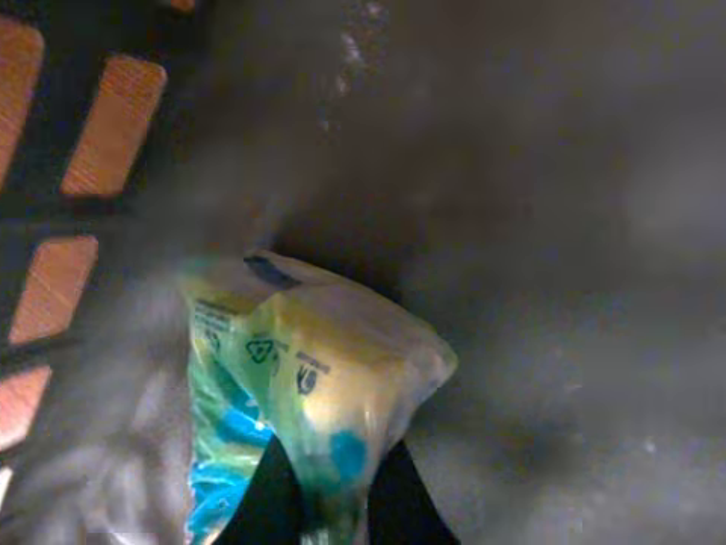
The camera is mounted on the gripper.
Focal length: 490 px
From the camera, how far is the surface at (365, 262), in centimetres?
About 9.9 centimetres.
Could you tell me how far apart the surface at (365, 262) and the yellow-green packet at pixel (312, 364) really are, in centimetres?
2.8 centimetres
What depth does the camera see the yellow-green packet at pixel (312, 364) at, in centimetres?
The camera is 7.8 centimetres from the yellow-green packet at pixel (312, 364).
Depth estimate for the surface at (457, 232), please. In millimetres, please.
Close to 93 millimetres.
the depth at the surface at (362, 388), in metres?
Looks like 0.075 metres.
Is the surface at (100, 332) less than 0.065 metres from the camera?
no
